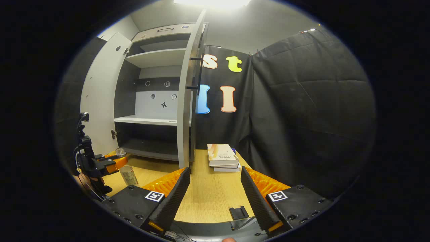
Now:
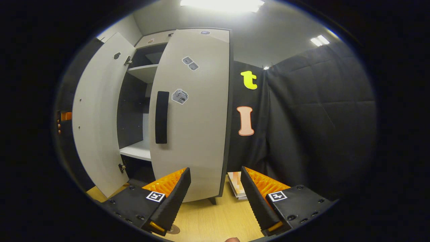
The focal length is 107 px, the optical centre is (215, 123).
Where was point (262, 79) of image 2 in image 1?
[247, 64]
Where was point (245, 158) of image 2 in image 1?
[228, 134]
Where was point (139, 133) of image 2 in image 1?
[132, 108]
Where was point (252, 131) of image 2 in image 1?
[234, 109]
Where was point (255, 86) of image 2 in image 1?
[239, 69]
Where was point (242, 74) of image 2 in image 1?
[227, 59]
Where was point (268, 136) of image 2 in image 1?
[251, 116]
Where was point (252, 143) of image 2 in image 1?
[235, 121]
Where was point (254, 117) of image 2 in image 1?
[237, 96]
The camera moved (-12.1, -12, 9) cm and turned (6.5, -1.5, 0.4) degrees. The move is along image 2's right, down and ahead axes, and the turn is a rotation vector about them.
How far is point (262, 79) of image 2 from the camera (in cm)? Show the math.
In image 1: (247, 64)
Lens distortion: too large to triangulate
Depth ≈ 103.7 cm
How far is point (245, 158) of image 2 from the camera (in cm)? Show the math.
In image 1: (228, 134)
Lens distortion: too large to triangulate
Depth ≈ 93.9 cm
